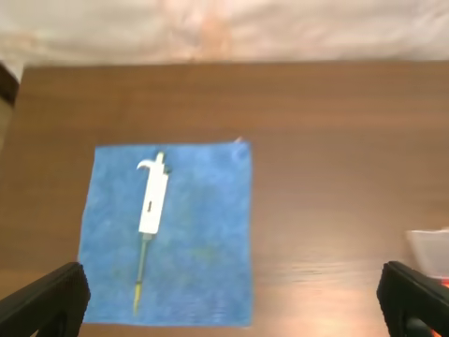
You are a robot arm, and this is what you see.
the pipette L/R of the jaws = left
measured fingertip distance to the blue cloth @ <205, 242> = 0.429 m
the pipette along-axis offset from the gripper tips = 0.363 m
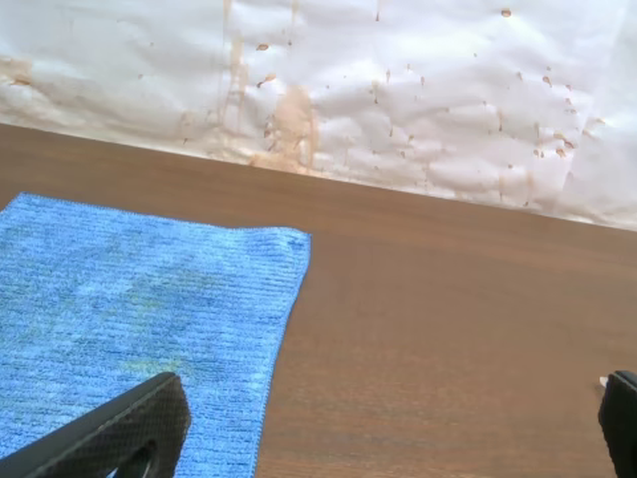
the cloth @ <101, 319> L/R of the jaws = left
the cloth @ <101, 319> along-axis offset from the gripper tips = 0.173 m
